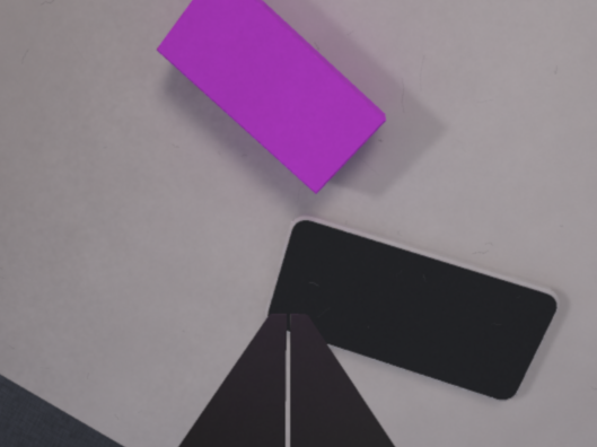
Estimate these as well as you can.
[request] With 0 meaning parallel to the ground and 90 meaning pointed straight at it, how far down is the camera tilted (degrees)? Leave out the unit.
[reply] 72
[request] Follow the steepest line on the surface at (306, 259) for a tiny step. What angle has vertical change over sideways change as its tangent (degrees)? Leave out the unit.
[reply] 0
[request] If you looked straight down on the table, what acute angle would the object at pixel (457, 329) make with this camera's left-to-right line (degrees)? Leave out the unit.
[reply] 16
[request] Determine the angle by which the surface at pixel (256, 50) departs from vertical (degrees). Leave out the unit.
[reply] 90
